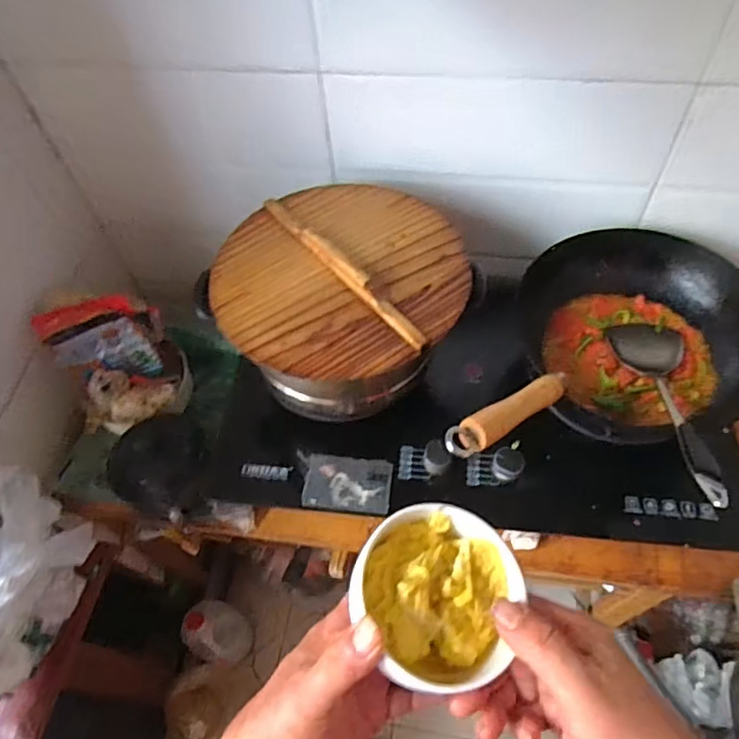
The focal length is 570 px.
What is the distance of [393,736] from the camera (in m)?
1.27

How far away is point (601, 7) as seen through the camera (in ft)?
2.16

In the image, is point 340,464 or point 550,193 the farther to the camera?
point 550,193

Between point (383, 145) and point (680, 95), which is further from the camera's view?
point (383, 145)

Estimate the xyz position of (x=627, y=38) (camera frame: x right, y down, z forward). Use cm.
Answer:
(30.2, -38.8, 67.1)

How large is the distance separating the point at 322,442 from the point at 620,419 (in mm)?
443

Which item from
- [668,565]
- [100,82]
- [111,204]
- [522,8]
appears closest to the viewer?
[522,8]

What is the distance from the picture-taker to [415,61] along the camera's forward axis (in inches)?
29.02

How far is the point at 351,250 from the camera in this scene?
708 millimetres

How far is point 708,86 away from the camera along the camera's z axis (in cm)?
67.0

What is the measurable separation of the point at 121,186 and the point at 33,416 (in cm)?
43.1

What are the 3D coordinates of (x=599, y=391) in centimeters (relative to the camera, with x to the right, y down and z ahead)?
(30.3, 2.9, 75.3)

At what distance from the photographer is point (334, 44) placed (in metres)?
0.70

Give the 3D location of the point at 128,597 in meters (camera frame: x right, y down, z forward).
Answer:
(-0.499, 0.473, 1.183)

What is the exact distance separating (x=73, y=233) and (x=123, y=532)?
0.52m

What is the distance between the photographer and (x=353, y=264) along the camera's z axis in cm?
69.2

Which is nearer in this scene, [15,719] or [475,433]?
[475,433]

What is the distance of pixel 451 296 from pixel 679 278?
15.04 inches

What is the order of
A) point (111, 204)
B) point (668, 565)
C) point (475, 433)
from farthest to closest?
point (111, 204), point (668, 565), point (475, 433)

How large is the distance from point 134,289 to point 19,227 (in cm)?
25.6

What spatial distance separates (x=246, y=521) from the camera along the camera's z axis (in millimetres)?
840

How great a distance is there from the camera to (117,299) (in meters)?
0.84

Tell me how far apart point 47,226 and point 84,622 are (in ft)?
2.01
